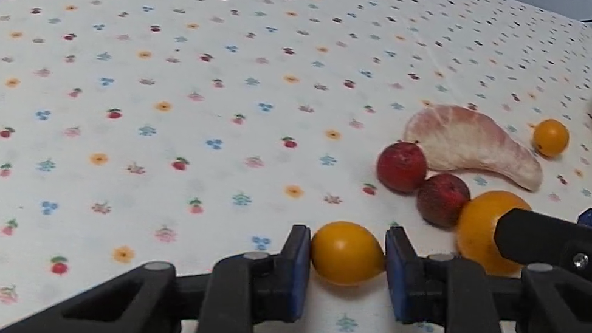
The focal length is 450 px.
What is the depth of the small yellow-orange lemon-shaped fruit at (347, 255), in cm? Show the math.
True size ~ 2.3 cm
Edge pixels: (347, 222), (347, 287)
Size in pixels = 287 - 222 = 65 px
Distance from the camera = focal length * true size / size in pixels = 450 * 2.3 / 65 = 15.9 cm
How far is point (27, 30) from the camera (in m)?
0.227
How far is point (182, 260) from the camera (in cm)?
15.9
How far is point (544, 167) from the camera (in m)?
0.283
